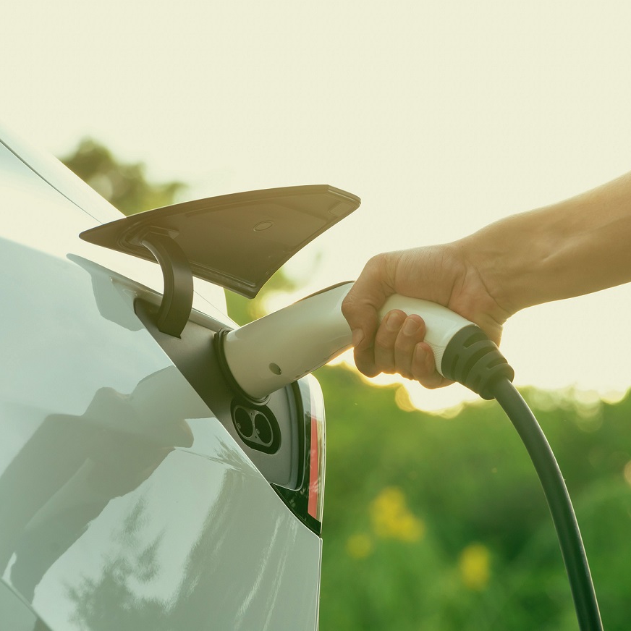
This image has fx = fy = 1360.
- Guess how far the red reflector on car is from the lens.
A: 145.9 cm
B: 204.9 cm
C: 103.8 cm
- C
